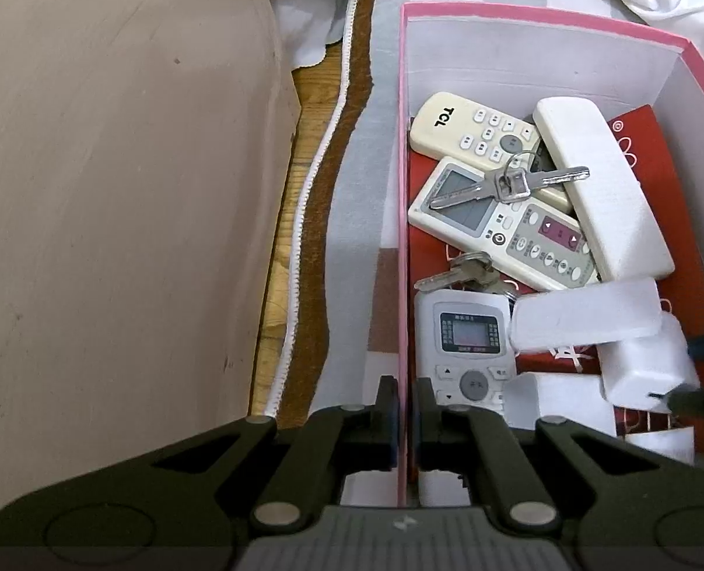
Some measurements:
Please tell me the depth of the plain beige panel located at (93,206) as seen from the camera. The camera is 12.4 centimeters from the plain beige panel located at (93,206).
Tell me if the rug located at (355,230) is beyond 20 centimeters from the camera. yes
I'd like the distance from the camera to the white remote located at (469,340). Estimated at 22.2 centimeters.
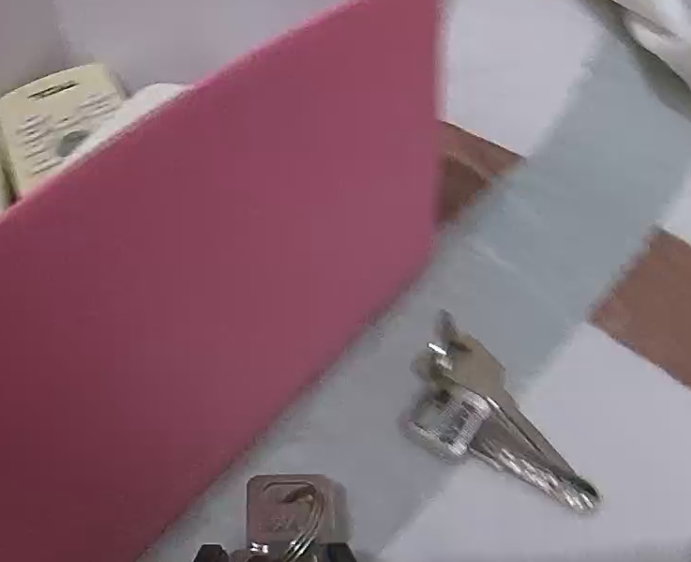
Please tell me the depth of the checked mat located at (609,279) as seen from the camera. The camera is 23.6 centimeters from the checked mat located at (609,279).
Tell me if point (233,208) is beyond 6 centimeters from the camera. yes
I'd like the distance from the camera to point (608,238). Estimated at 25.1 centimeters.
